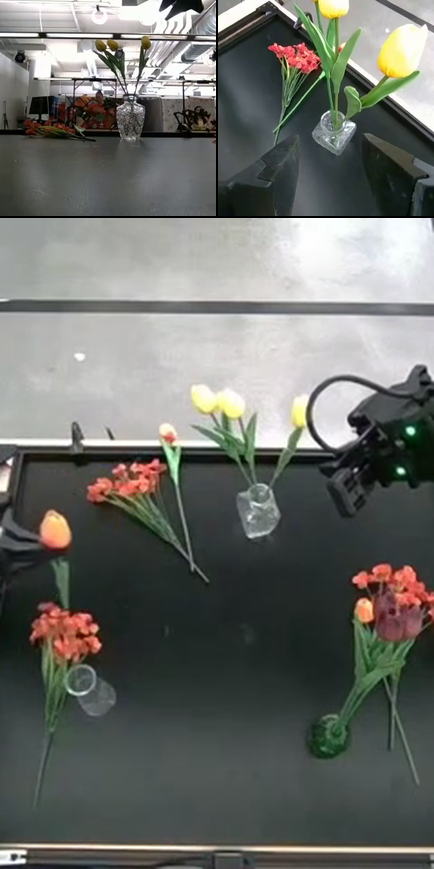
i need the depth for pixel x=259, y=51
0.612 m

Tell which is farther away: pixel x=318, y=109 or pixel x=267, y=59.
pixel x=267, y=59

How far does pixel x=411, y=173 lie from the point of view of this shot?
0.065 m

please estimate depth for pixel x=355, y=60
1.655 m

